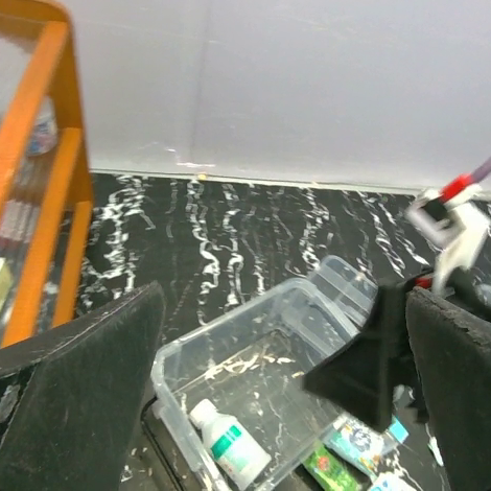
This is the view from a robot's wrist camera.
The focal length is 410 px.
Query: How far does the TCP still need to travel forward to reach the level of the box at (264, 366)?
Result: 14.6 centimetres
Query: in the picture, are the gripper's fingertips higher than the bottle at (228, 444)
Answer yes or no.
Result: yes
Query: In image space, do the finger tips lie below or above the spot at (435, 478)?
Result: above
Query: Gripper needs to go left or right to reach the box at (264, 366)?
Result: left
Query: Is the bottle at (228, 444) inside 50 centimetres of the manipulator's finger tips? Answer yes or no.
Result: yes
